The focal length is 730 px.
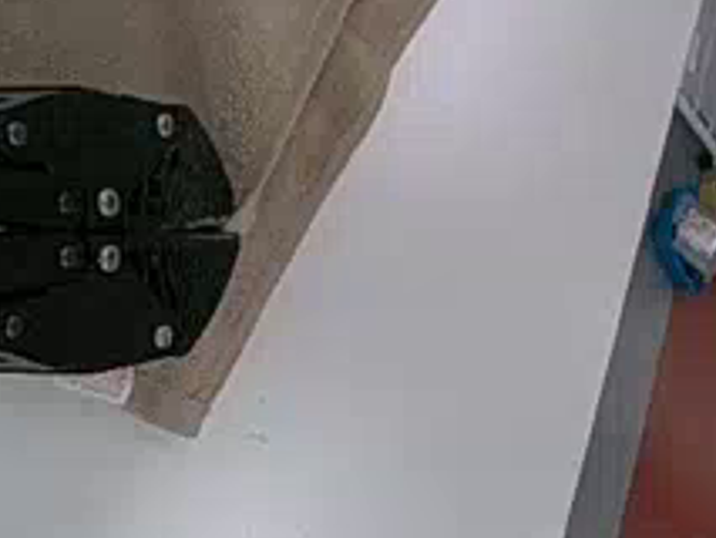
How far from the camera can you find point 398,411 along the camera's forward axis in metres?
0.41

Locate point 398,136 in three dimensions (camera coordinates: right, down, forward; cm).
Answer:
(2.3, -7.4, 40.5)

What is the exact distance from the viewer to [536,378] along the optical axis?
0.49 metres

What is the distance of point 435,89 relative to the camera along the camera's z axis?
1.381 ft

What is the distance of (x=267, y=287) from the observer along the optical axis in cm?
34.2

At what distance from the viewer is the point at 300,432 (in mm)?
371

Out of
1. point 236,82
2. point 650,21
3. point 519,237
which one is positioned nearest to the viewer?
point 236,82

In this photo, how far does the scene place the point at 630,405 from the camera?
6.824 ft

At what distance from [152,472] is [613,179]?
38.6 centimetres

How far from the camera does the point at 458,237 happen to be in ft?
1.43

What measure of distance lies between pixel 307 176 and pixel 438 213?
3.97 inches

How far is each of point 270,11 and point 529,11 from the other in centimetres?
22.8

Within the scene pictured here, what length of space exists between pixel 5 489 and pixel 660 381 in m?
2.21

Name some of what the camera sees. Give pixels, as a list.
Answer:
- pale label [102,385]

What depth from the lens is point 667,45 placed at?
0.59m

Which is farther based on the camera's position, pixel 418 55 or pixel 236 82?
pixel 418 55

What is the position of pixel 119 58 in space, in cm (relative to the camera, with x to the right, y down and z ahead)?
(-9.0, -8.1, 29.4)

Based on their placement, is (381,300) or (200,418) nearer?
(200,418)
